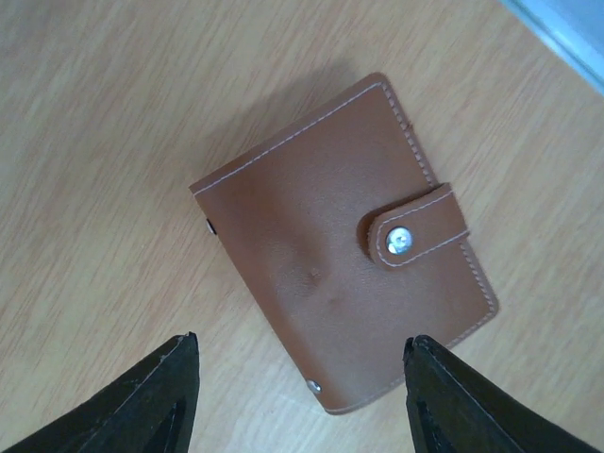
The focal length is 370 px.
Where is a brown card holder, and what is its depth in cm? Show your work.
Location: (305, 209)
Edges: (259, 304), (451, 189)
Size in pixels = sqrt((451 - 259)^2 + (304 - 189)^2) = 224 px
Real size ≈ 8.1 cm
Distance from the camera = focal length * real size / size in pixels = 370 * 8.1 / 224 = 13.4 cm
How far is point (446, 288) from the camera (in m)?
0.140
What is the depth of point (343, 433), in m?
0.162
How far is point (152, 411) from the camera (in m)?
0.068
